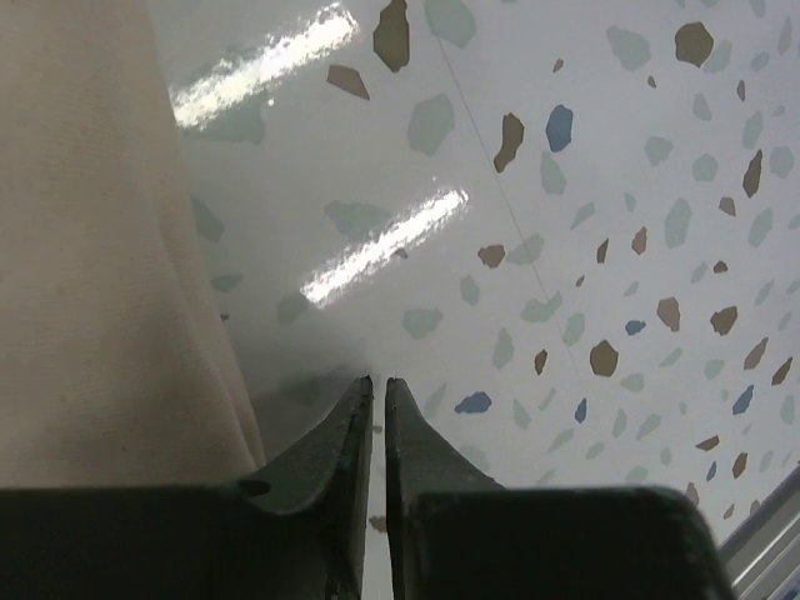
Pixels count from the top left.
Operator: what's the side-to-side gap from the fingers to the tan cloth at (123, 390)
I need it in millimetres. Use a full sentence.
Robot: Centering the tool tip on the tan cloth at (123, 390) calls for a sideways translation of 67 mm left.
